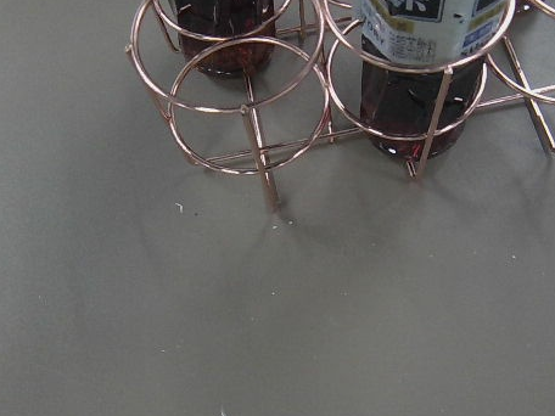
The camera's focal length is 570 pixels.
Estimate depth: the point at (226, 123).
(a) 76.9 cm (b) 37.5 cm (c) 18.3 cm (d) 157.8 cm
Answer: (b) 37.5 cm
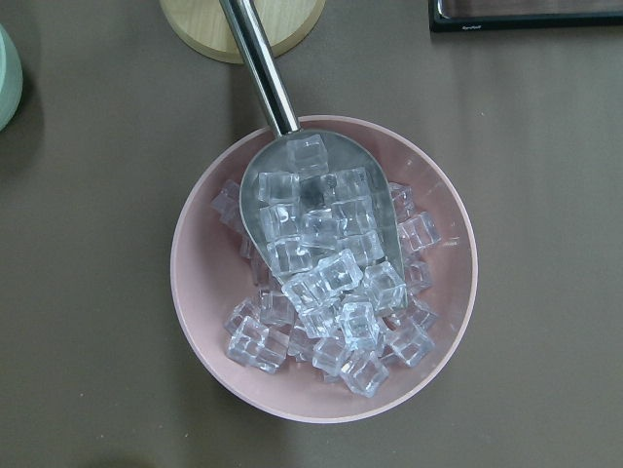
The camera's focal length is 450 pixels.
Estimate depth: the point at (292, 297).
(a) 10.9 cm (b) 50.9 cm (c) 18.2 cm (d) 30.4 cm
Answer: (d) 30.4 cm
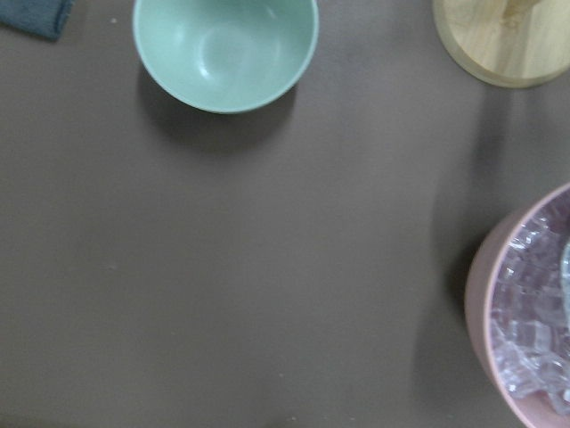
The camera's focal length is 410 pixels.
Estimate depth: the point at (237, 399).
(a) 19.2 cm (b) 10.4 cm (c) 35.4 cm
Answer: (c) 35.4 cm
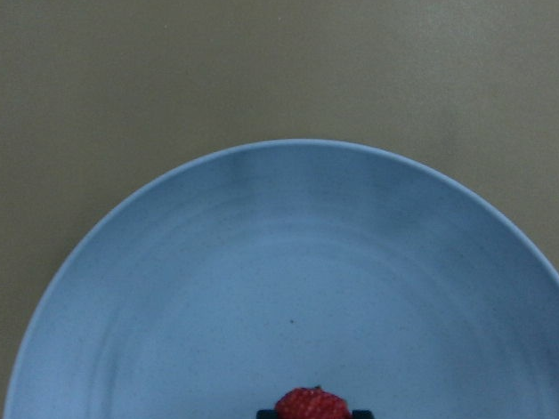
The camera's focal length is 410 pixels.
Estimate depth: the point at (320, 254).
(a) 18.3 cm (b) 11.5 cm (c) 7.2 cm (d) 29.2 cm
Answer: (a) 18.3 cm
